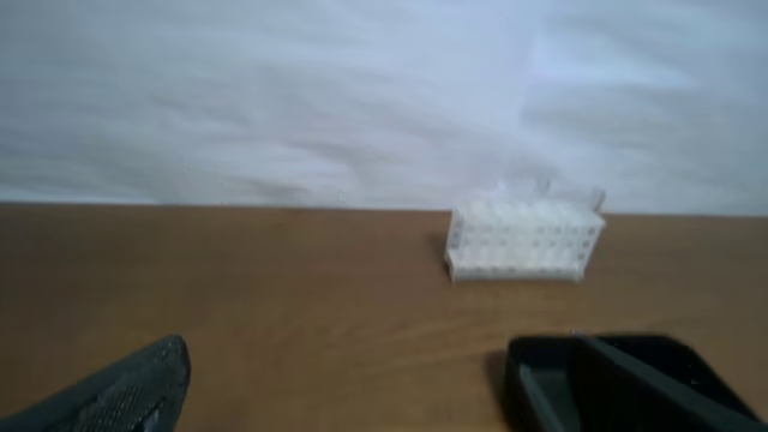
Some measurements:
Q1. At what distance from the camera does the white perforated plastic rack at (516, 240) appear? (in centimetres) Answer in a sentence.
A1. The white perforated plastic rack at (516, 240) sits 48.1 cm from the camera.

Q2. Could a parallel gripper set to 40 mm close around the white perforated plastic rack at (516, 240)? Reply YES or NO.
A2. NO

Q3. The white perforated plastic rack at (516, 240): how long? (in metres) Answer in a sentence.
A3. Based on the photo, the length of the white perforated plastic rack at (516, 240) is estimated at 0.187 m.

